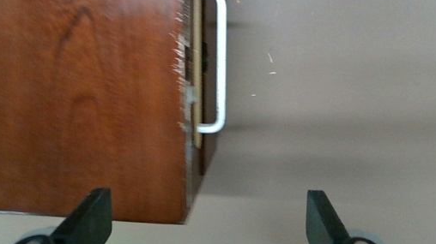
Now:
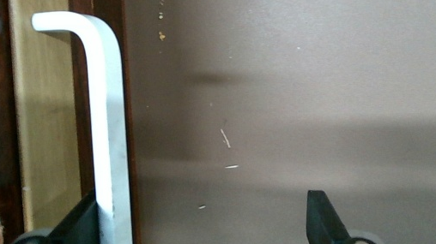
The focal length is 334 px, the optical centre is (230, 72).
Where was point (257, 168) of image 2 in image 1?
[286, 72]
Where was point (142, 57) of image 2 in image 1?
hidden
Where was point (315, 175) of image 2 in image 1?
[316, 75]
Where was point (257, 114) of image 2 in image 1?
[288, 44]
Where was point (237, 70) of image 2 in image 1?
[280, 22]
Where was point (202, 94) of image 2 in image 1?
[260, 34]
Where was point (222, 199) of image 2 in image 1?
[267, 90]
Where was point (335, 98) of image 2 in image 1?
[328, 37]
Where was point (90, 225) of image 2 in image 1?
on the gripper
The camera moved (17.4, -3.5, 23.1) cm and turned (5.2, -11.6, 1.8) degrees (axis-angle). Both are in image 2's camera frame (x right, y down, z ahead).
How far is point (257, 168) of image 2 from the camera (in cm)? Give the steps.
In image 1: (286, 72)
Lens distortion: small
Without the rotation = (286, 72) rotated by (-5.2, 11.6, -1.8) degrees = (360, 100)
Parallax in x = 360 - 257 = 103 px
Pixels from centre = 360 - 230 = 130 px
Depth = (focal length · move right - pixels from centre · move ahead) / parallax = (334 · 17.4 - 130 · 23.1) / 103 = (5811.6 - 3003) / 103 = 2808.6 / 103 = 27.3 cm
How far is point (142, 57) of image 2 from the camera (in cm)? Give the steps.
In image 1: hidden, so can't triangulate
Depth by eye ≈ 29.4 cm
